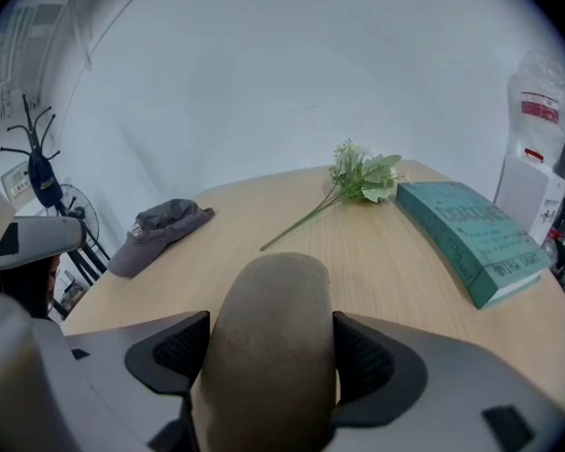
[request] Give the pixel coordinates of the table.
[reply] <390, 249>
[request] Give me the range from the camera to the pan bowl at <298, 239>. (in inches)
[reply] No pan bowl in view, so I can't say.
